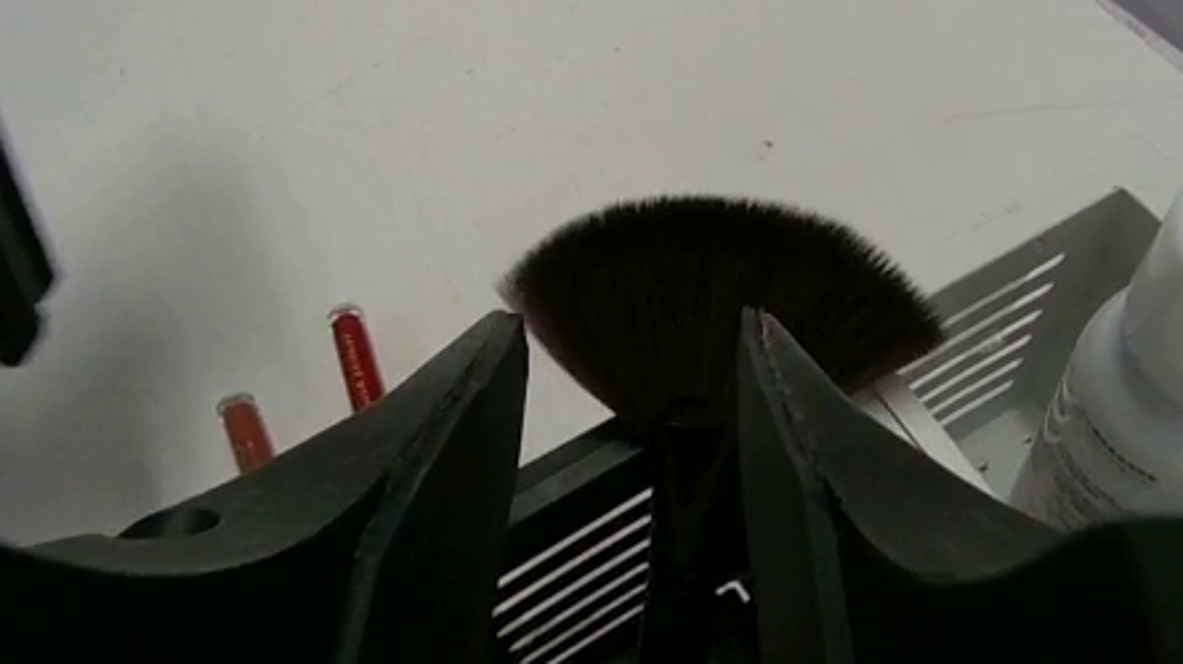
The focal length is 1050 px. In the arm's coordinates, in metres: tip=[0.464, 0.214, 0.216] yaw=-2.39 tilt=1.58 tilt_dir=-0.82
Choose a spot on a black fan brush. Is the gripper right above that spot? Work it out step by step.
Black fan brush: at (634, 293)
Going straight down, the gripper lands at: (665, 541)
Error right in the image ~ -0.004 m
Error up in the image ~ 0.032 m
Image right, in the arm's axes = (cos(yaw), sin(yaw)) = (cos(-2.39), sin(-2.39)) = (-0.731, -0.683)
Image up, in the arm's axes = (-sin(yaw), cos(yaw)) = (0.683, -0.731)
Move = error right * image right + error up * image up = -0.004 * (-0.731, -0.683) + 0.032 * (0.683, -0.731) = (0.025, -0.021) m
Goal = tip + move = (0.464, 0.214) + (0.025, -0.021) = (0.489, 0.193) m
Length of the move = sqrt(0.025**2 + (-0.021)**2) = 0.033 m
Lined up (within 0.02 m)? 0.033 >= 0.02, so no
